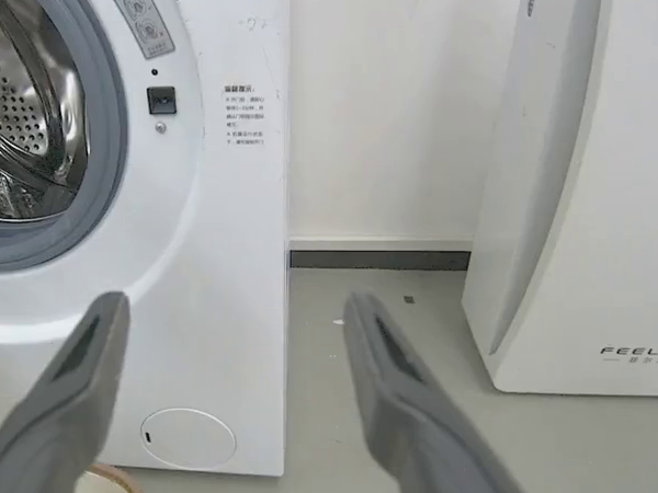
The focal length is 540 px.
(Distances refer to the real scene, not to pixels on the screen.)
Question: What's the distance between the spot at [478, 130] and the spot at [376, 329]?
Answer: about 905 millimeters

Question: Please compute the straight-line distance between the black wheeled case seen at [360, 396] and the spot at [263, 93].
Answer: not in frame

